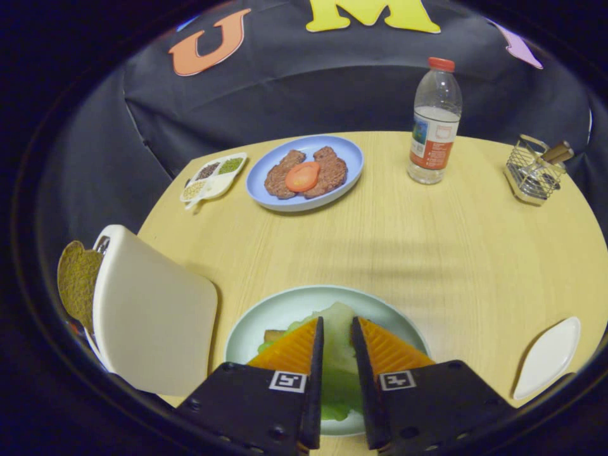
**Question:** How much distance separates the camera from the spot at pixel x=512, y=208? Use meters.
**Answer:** 0.198 m, roughly.

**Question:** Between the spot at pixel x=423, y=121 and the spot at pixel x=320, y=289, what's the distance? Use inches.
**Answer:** My estimate is 10.5 in.

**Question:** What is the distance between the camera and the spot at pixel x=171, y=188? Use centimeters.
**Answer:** About 51.1 cm.

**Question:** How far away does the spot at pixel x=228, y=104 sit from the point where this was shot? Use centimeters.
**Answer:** Depth: 49.4 cm.

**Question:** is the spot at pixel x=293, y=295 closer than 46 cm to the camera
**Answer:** yes

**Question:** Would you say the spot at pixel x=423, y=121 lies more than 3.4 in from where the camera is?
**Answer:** yes

